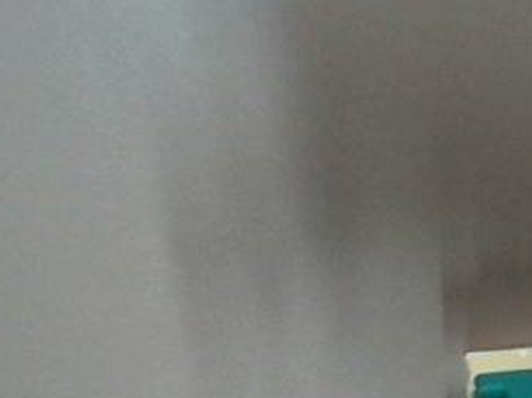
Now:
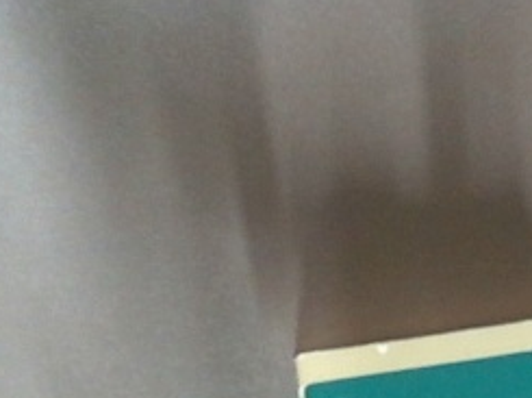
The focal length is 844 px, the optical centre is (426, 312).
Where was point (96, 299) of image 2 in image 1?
[344, 310]
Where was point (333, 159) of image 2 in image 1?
[502, 230]
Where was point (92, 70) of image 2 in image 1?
[360, 173]
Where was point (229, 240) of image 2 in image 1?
[431, 278]
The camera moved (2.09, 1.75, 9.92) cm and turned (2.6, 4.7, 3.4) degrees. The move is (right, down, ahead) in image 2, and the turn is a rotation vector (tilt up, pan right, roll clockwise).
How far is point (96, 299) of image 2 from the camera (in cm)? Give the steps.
Match in image 1: (344, 310)
Lens distortion: small
With the camera's turn undone = (344, 310) rotated by (-2.6, -4.7, -3.4) degrees = (274, 356)
Shift in x = 274 - 96 = 178 px
Pixels from centre = 274 - 426 = -152 px
Depth = (focal length * move right - pixels from centre * move ahead) / shift = (844 * 2.09 - (-152) * 9.92) / 178 = (1763.96 - (-1507.84)) / 178 = 3271.8 / 178 = 18.4 cm
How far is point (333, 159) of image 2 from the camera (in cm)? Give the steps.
Match in image 1: (502, 230)
Lens distortion: small
With the camera's turn undone = (502, 230) rotated by (-2.6, -4.7, -3.4) degrees = (429, 266)
Shift in y = 266 - 159 = 107 px
Pixels from centre = 266 - 312 = -46 px
Depth = (focal length * move down - pixels from centre * move ahead) / shift = (844 * 1.75 - (-46) * 9.92) / 107 = (1477 - (-456.32)) / 107 = 1933.32 / 107 = 18.1 cm
